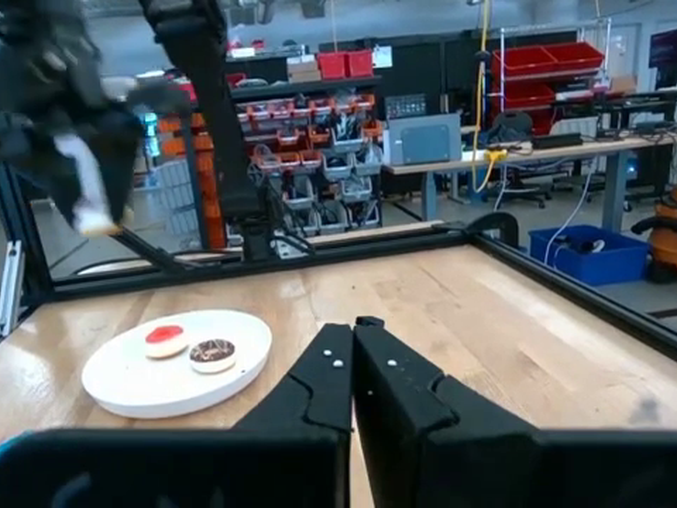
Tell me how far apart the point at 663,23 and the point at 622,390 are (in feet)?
15.40

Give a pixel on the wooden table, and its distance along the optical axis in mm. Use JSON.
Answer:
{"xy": [515, 332], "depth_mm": 497}

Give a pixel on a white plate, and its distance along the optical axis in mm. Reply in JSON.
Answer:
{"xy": [136, 381], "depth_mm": 447}

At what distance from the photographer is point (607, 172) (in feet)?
8.24

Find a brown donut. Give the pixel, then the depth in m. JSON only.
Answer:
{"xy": [212, 354], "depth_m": 0.462}

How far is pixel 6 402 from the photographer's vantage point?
43.3 centimetres

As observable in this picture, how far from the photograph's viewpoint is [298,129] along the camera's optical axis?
80.72 inches

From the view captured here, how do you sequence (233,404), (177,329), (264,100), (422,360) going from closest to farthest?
(422,360) → (233,404) → (177,329) → (264,100)

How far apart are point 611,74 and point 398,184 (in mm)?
2491

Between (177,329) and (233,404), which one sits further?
(177,329)

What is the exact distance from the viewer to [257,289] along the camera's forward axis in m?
0.67

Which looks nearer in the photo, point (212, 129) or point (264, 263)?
point (212, 129)

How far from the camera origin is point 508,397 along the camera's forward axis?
393mm

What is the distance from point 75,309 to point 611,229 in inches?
104.82

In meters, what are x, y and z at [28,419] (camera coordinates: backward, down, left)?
(-0.403, 0.155, 0.290)

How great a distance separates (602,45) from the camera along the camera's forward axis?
376.8cm

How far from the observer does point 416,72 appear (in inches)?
140.32

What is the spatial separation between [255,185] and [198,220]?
1.69 meters

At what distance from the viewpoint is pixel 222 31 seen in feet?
1.90

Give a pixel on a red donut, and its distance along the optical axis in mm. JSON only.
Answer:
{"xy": [164, 336], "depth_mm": 496}

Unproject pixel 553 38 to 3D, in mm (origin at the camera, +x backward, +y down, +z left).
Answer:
(-3849, -1761, -1749)
